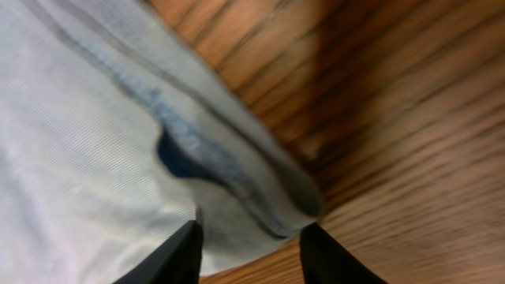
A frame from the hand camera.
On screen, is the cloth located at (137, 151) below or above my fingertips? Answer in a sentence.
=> In the frame, the cloth located at (137, 151) is above the fingertips.
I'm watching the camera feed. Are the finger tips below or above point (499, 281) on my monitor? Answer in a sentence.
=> The finger tips appear above point (499, 281) in the image.
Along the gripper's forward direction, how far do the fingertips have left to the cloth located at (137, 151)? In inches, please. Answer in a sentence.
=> Only counting the approach direction, the cloth is forward of the fingertip plane by 0.7 inches.
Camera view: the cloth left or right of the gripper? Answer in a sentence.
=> With the gripper as reference, the cloth sits to the left.
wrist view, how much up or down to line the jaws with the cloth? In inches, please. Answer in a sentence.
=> Viewed through the wrist-mounted camera, the cloth is displaced vertically from the gripper's boresight by 1.0 inches up.
